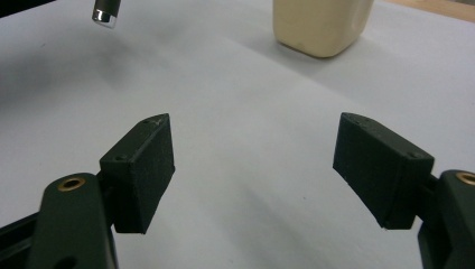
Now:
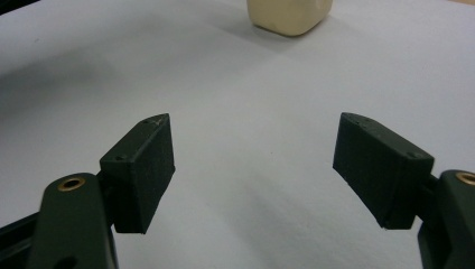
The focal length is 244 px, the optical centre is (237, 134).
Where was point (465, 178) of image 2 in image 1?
on the gripper
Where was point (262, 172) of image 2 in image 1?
[294, 222]
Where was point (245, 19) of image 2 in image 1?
[270, 36]
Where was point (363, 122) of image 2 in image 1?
on the gripper
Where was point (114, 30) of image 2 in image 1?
[126, 39]
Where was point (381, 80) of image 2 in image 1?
[425, 115]
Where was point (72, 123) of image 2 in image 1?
[74, 144]
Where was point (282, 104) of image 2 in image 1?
[314, 138]
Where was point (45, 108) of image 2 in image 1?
[46, 123]
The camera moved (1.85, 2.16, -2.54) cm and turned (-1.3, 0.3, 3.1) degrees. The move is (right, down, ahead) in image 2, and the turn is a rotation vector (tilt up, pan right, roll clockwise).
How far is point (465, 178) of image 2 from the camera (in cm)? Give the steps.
Match in image 1: it moves with the camera, so can't triangulate
Depth by eye ≈ 6.8 cm
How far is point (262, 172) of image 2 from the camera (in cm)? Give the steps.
Match in image 1: (294, 222)
Lens distortion: small
With the camera's turn undone = (294, 222) rotated by (1.3, -0.3, -3.1) degrees = (297, 213)
Disparity in y = 213 - 172 = 41 px
Pixels from centre = 213 - 134 = 79 px
Depth = (focal length · move down - pixels from centre · move ahead) / disparity = (244 · 2.16 - 79 · (-2.54)) / 41 = (527.04 - (-200.66)) / 41 = 727.7 / 41 = 17.7 cm
